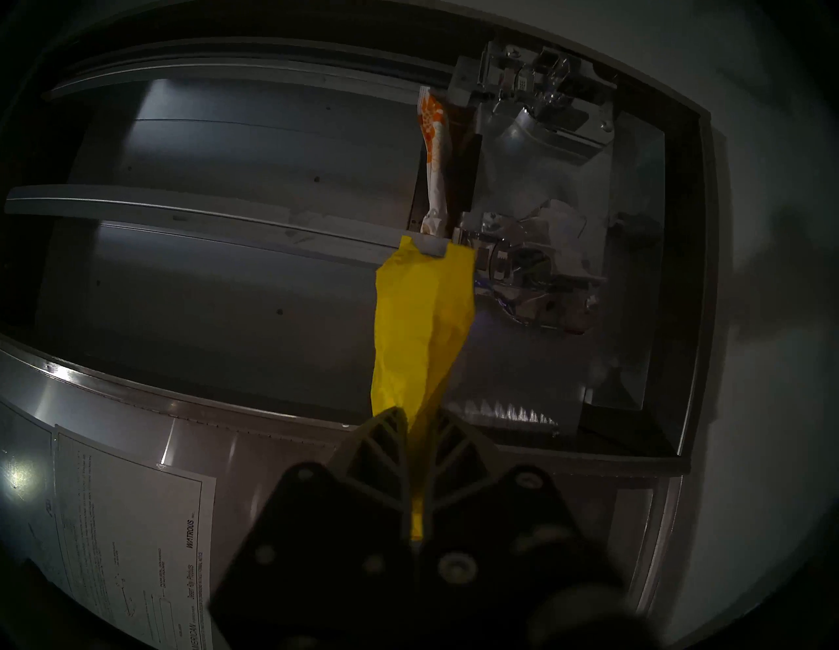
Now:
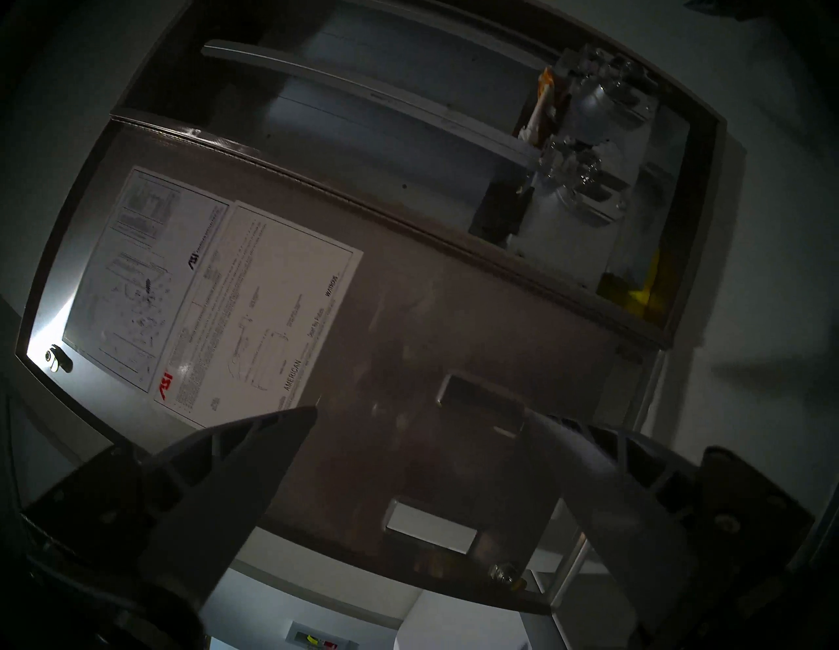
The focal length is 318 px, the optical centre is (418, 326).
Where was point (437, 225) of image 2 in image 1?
[308, 423]
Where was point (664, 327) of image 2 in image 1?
[678, 449]
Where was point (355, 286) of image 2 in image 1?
[220, 529]
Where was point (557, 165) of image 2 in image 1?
[483, 268]
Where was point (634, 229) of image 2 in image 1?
[616, 321]
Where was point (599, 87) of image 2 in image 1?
[522, 110]
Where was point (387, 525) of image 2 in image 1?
out of view
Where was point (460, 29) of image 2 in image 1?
[291, 71]
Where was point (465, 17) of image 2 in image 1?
[298, 50]
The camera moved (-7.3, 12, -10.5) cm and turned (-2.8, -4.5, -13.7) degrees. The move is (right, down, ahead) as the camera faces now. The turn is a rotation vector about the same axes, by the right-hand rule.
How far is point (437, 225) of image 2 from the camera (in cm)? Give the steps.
In image 1: (308, 423)
Lens distortion: small
Corrected for the turn = (308, 423) rotated by (2.8, 4.5, 13.7) degrees = (319, 379)
Shift in y = 379 - 225 = 154 px
Pixels from centre = 379 - 326 = 53 px
Depth = (focal length * move down - pixels from centre * move ahead) / shift = (318 * 12 - 53 * (-10.5)) / 154 = (3816 - (-556.5)) / 154 = 4372.5 / 154 = 28.4 cm
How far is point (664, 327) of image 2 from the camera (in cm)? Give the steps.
In image 1: (678, 449)
Lens distortion: too large to triangulate
Depth by eye ≈ 29.3 cm
